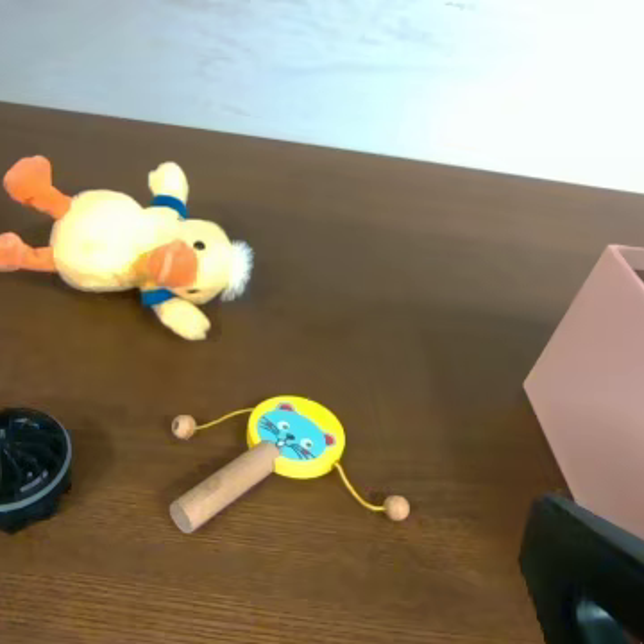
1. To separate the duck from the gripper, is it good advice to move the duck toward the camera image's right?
No
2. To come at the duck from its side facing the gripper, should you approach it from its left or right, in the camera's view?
Right
